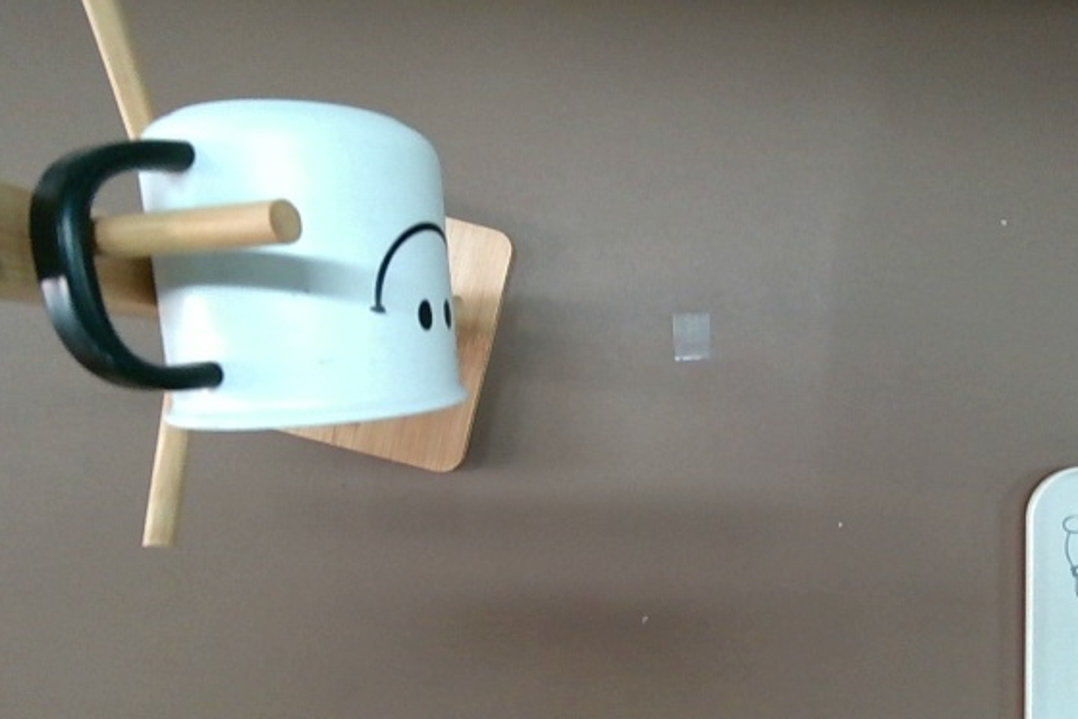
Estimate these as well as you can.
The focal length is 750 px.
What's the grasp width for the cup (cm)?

10.7

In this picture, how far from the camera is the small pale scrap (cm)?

49.3

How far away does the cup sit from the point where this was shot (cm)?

20.6

